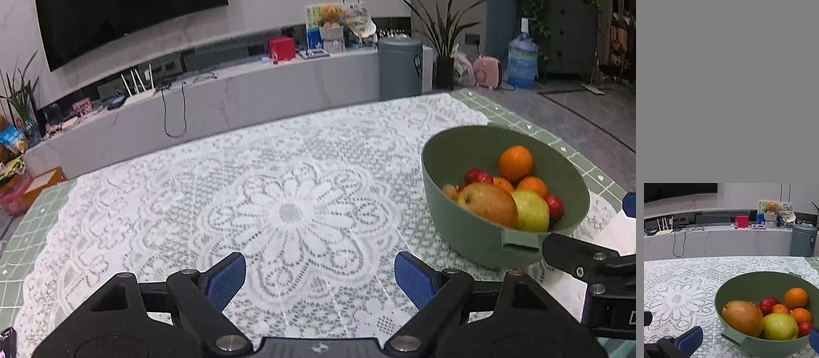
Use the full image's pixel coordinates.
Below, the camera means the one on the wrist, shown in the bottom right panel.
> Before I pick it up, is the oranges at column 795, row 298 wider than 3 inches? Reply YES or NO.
NO
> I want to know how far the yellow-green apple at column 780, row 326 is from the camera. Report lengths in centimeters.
Roughly 25.5 centimeters from the viewpoint.
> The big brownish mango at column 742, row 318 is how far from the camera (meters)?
About 0.239 meters.
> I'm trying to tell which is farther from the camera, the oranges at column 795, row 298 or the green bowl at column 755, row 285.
The green bowl is deeper.
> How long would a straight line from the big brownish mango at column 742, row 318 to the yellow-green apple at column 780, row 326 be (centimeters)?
It comes to 6.2 centimeters.
